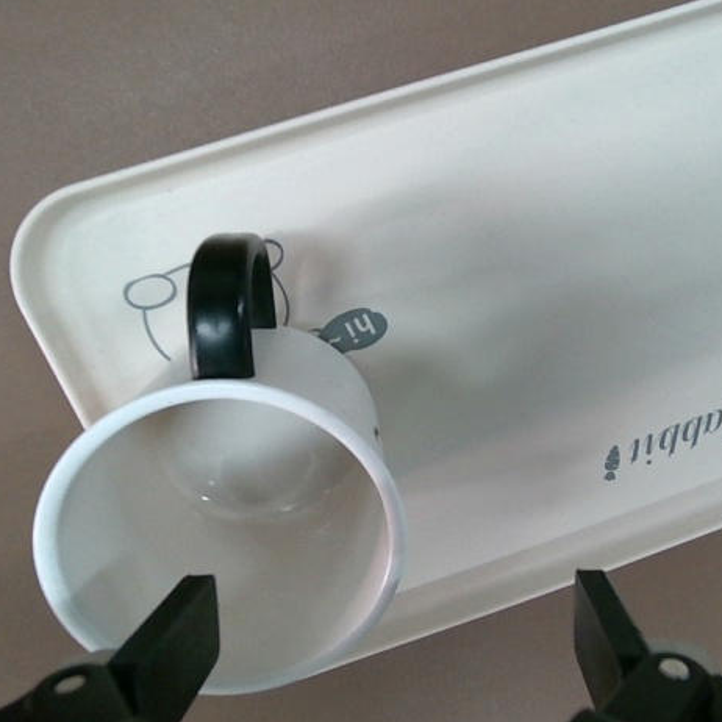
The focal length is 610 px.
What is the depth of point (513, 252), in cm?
23.7
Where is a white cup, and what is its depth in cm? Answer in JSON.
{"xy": [222, 505], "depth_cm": 24.2}
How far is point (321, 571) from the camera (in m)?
0.209
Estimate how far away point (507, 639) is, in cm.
29.2
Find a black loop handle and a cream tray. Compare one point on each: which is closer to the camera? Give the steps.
Black loop handle: at (232, 303), depth ≈ 15.7 cm
Cream tray: at (589, 288), depth ≈ 24.7 cm
Comparison: 15.7 < 24.7
Closer to the camera: black loop handle
